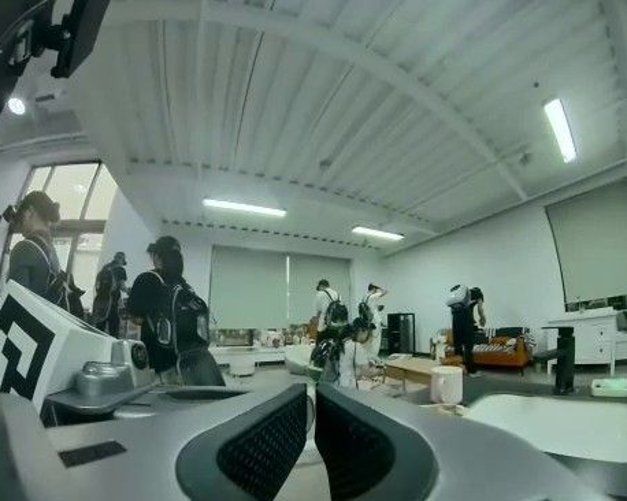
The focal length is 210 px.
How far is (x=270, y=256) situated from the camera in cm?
467.6

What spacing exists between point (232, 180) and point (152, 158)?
1091 mm

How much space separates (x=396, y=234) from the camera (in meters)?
3.889

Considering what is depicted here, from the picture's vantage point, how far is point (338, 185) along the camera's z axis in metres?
3.064

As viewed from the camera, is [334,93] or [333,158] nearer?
[334,93]

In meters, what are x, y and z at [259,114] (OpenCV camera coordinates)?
(-0.519, -1.360, 1.877)

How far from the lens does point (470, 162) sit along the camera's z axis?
91.74 inches

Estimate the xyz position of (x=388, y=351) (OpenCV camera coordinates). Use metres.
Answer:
(1.678, 2.190, 4.081)

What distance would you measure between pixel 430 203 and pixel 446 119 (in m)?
1.958

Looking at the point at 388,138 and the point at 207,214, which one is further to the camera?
the point at 207,214

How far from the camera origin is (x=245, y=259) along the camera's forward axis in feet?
14.593

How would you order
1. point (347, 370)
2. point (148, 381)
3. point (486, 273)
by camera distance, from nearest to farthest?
point (148, 381)
point (347, 370)
point (486, 273)

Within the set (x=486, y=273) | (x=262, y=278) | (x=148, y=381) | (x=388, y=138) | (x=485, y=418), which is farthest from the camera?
(x=262, y=278)

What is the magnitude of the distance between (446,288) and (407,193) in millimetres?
2201

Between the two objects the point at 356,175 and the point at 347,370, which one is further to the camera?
the point at 356,175

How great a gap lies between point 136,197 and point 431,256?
5745 millimetres

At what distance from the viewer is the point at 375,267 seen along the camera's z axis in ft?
18.102

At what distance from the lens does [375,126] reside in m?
2.036

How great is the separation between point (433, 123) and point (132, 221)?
4.346 m

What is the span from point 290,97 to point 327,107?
1.160 feet

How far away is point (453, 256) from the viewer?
12.654 feet

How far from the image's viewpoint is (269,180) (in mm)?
2917

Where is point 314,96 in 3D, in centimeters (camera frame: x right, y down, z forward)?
(1.0, -141.7, 172.4)
